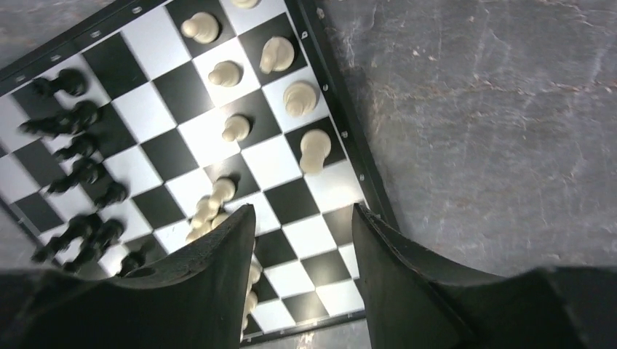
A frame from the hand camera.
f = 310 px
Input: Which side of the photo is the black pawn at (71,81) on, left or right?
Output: Left.
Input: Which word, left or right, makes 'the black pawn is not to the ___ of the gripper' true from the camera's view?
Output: Right.
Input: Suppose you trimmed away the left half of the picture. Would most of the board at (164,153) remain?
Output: No.
